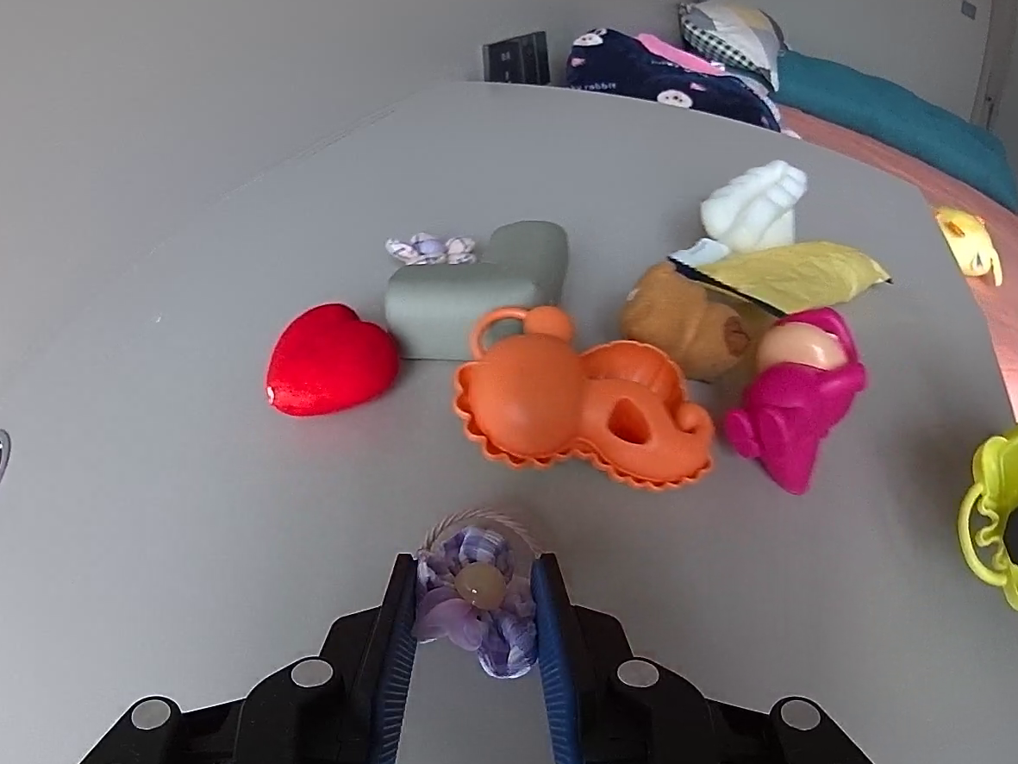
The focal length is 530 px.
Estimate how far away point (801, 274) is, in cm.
16.8
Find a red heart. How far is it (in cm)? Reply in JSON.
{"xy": [330, 362], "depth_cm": 17.1}
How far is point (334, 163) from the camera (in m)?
0.344
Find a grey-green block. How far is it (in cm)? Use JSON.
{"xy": [435, 303], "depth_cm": 17.4}
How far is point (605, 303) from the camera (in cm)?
21.3
